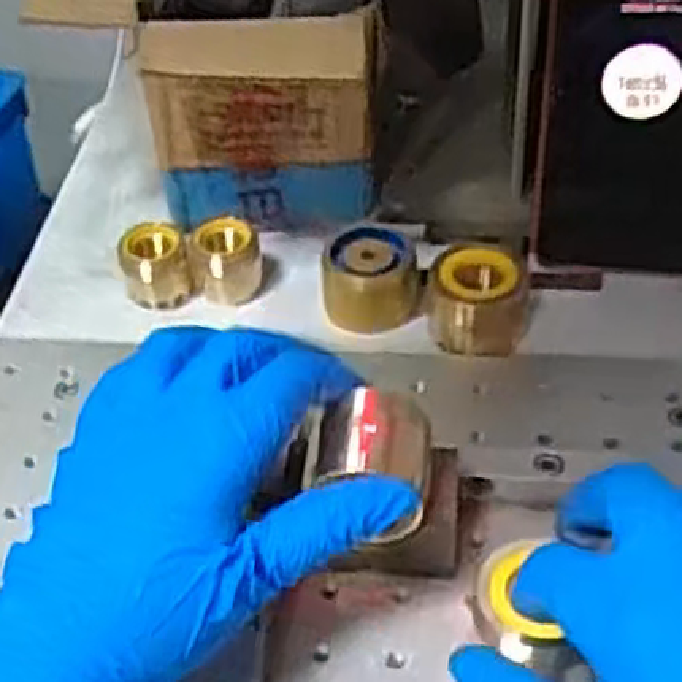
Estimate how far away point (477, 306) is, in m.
0.454
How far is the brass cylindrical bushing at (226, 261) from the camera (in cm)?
51.3
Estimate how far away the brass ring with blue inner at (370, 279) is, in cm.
48.8
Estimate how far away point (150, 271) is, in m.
0.502
